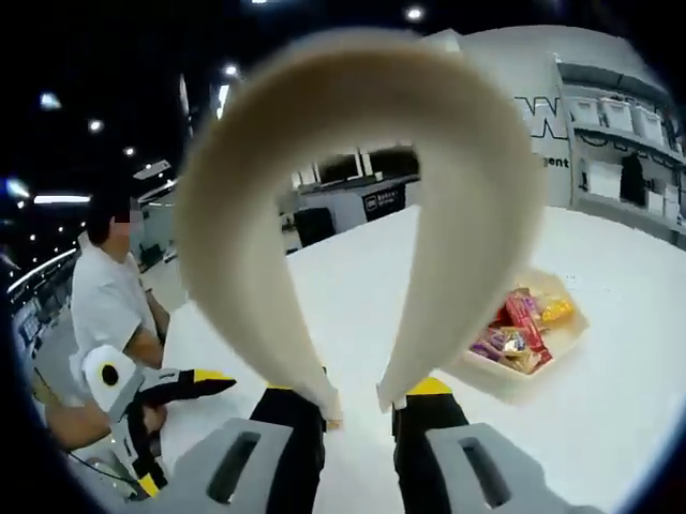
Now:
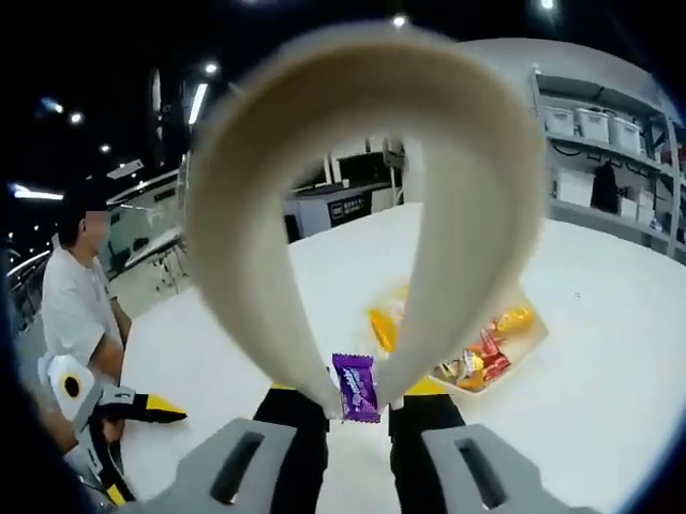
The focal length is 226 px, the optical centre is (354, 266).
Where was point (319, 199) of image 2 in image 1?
[353, 192]
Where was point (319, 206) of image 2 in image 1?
[353, 199]
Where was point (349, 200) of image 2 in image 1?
[383, 193]
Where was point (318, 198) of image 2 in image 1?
[352, 191]
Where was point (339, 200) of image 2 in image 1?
[373, 193]
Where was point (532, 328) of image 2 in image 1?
[573, 320]
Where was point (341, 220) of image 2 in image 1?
[375, 212]
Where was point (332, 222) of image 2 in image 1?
[367, 215]
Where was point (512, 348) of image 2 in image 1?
[555, 339]
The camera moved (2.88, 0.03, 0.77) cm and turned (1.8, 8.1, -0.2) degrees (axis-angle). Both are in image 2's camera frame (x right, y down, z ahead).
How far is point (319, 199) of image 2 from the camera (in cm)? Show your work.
In image 1: (353, 192)
Lens distortion: small
With the camera's turn undone = (353, 192) rotated by (-1.8, -8.1, 0.2) degrees = (321, 199)
Parallax in x = 321 - 319 = 2 px, too small to triangulate
Depth ≈ 206.2 cm
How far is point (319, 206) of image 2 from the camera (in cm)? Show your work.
In image 1: (353, 199)
Lens distortion: small
With the camera's turn undone = (353, 199) rotated by (-1.8, -8.1, 0.2) degrees = (321, 206)
Parallax in x = 321 - 319 = 2 px, too small to triangulate
Depth ≈ 210.0 cm
